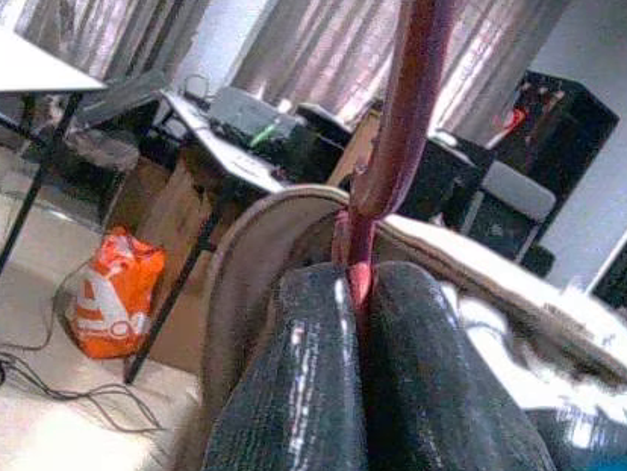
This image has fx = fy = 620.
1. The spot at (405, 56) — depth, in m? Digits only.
0.073
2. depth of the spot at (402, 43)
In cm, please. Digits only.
7.3
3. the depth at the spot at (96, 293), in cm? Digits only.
165.5
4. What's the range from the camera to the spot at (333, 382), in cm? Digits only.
6.5
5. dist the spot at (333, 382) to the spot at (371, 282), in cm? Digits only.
3.0
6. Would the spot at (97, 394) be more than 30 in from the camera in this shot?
yep
